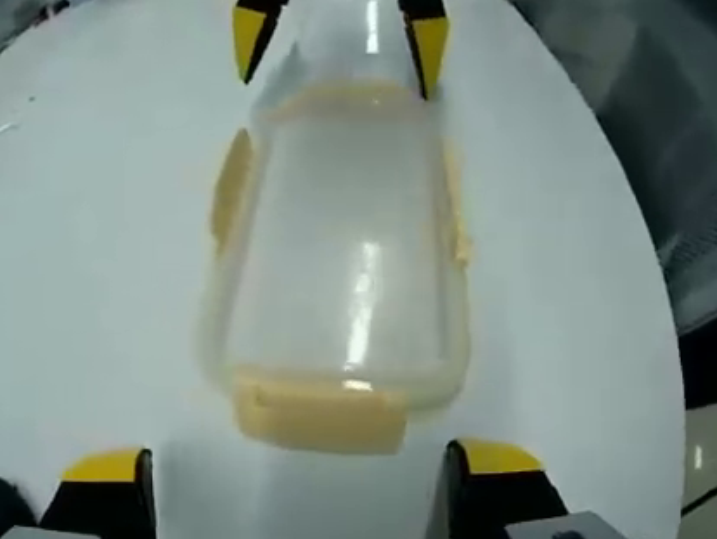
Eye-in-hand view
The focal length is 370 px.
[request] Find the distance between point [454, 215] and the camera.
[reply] Its depth is about 17.8 centimeters.
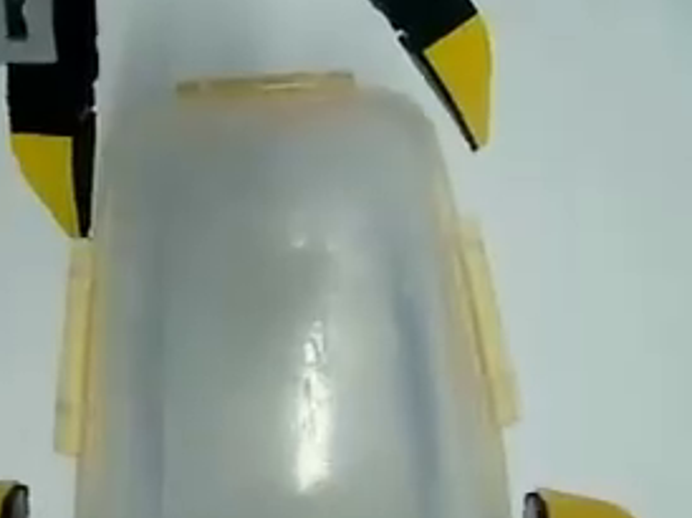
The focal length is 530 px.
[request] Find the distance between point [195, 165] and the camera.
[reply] Its depth is about 24.0 centimeters.
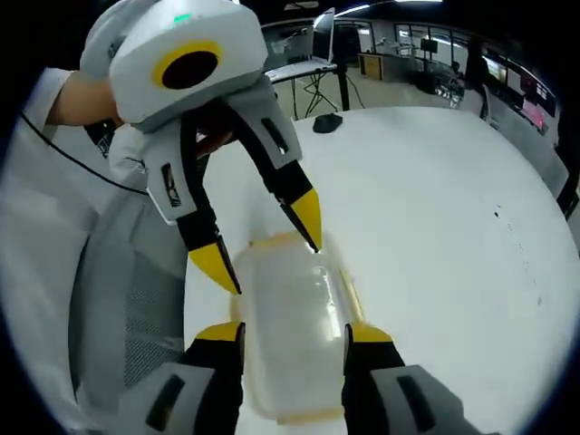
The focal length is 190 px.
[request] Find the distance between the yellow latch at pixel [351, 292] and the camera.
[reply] Its depth is about 21.7 centimeters.
